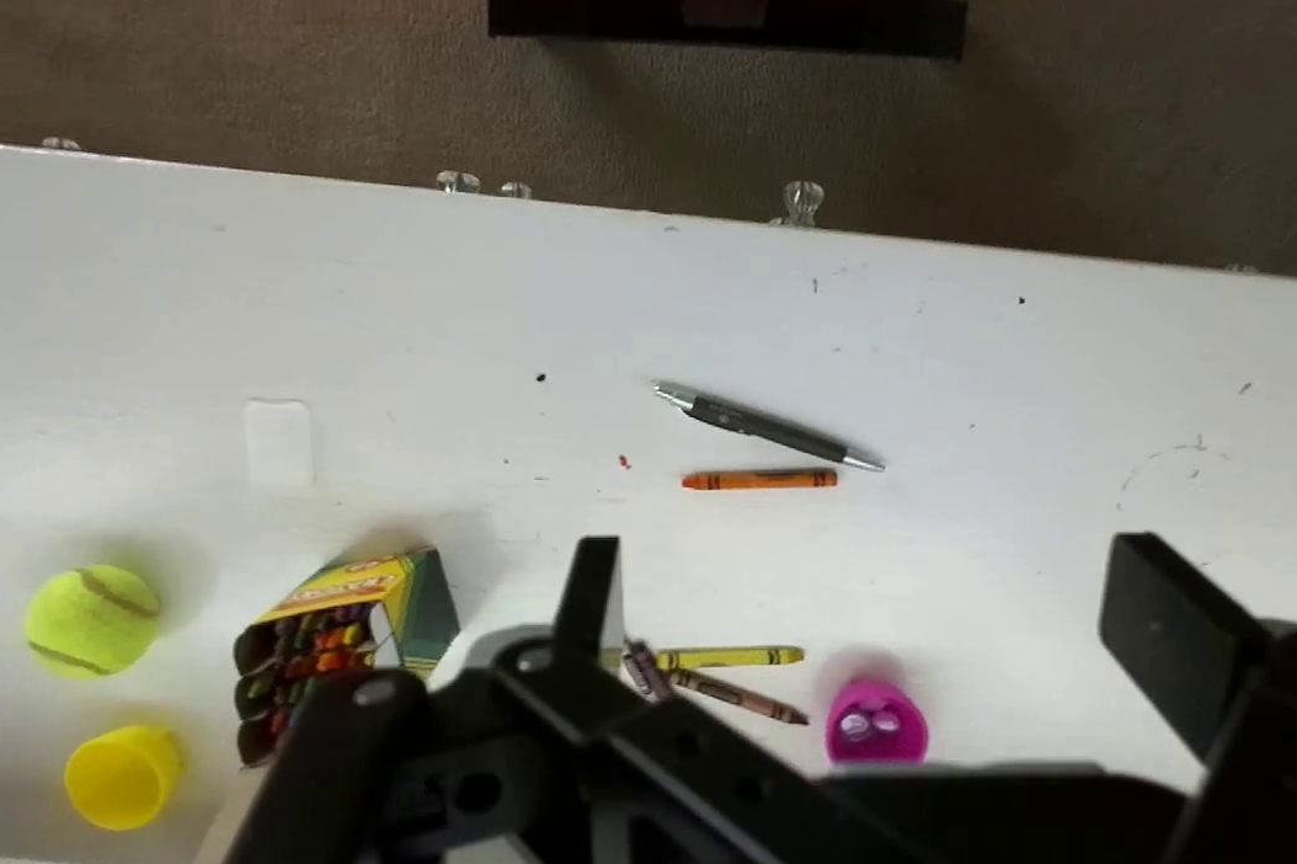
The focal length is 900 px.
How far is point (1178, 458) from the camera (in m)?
0.53
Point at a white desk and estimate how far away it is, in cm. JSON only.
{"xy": [1010, 406], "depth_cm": 52.3}
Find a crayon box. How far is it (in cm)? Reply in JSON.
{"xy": [427, 611], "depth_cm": 51.1}
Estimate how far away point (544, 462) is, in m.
0.54
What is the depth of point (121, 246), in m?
0.51
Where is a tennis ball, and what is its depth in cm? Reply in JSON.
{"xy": [91, 622], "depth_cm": 50.2}
